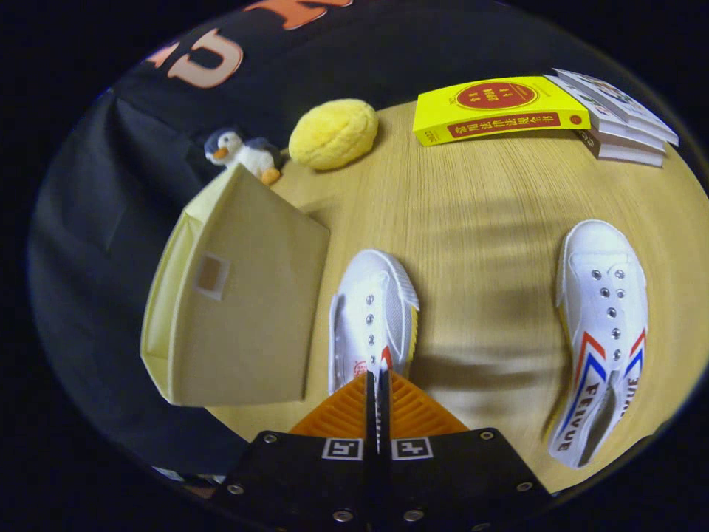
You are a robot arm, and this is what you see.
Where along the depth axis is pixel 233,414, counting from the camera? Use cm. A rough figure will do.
About 30cm.

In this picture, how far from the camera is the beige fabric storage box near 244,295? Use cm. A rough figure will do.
Around 21cm.

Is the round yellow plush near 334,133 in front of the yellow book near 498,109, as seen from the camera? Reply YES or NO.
NO

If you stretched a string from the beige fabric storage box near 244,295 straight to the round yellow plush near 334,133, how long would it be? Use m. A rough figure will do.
Straight line: 0.30m.

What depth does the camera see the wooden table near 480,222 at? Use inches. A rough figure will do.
About 9in from the camera.

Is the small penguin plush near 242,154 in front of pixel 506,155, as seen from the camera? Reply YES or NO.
NO

